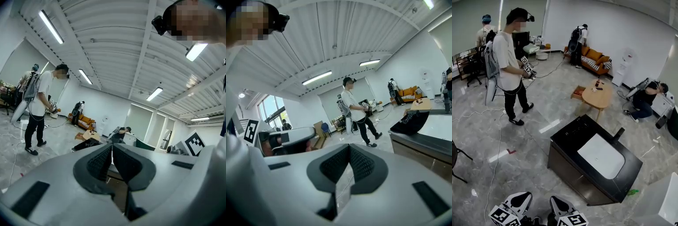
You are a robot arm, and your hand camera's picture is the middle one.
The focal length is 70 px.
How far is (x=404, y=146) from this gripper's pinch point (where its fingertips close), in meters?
0.55

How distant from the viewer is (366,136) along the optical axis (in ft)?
4.45

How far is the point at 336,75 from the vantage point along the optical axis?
11.030ft

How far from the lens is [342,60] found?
2038 millimetres

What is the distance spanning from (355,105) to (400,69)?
3685 mm

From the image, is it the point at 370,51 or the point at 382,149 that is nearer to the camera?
the point at 382,149

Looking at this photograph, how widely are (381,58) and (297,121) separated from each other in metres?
6.45

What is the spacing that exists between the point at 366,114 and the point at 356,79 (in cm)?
246.9

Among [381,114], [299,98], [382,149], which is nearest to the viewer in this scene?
[382,149]

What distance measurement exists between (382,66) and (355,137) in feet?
15.01

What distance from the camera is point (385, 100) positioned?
13.409ft

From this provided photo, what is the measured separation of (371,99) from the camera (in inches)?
168.17

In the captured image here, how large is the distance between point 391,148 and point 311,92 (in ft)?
15.04

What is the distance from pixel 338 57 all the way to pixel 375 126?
2.92m

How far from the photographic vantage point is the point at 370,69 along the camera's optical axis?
158.20 inches

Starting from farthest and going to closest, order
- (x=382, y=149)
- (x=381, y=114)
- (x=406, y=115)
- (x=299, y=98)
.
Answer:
1. (x=299, y=98)
2. (x=381, y=114)
3. (x=382, y=149)
4. (x=406, y=115)

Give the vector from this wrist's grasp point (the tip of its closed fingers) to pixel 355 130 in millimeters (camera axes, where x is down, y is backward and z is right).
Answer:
(750, -2725, 690)

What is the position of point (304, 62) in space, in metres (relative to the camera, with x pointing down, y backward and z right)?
(-1.541, -1.689, -1.132)

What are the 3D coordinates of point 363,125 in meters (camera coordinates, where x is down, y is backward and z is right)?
(0.264, -1.299, 0.492)

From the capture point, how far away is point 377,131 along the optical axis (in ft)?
6.11

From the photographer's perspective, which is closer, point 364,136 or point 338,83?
point 364,136

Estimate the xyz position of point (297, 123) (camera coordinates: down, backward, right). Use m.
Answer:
(0.699, -4.047, -2.714)

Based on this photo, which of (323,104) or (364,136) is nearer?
(364,136)

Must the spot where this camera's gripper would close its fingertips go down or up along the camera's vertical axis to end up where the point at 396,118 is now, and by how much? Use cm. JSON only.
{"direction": "down", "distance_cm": 15.0}

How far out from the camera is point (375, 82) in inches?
160.03

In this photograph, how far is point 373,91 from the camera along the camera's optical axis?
4113 millimetres

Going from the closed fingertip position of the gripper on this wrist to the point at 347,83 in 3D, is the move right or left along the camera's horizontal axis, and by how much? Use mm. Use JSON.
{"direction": "right", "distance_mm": 164}
